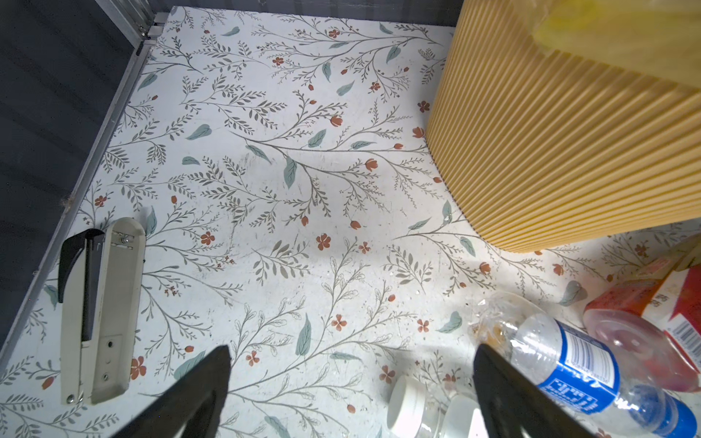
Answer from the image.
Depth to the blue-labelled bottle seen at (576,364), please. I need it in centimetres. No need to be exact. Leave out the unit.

18

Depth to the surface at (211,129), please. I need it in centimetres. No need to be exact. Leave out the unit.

31

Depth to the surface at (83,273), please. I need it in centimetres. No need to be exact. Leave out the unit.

23

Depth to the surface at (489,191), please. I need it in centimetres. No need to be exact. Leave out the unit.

22

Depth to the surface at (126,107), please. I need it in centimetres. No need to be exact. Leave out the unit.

33

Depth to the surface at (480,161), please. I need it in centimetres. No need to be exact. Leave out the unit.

21

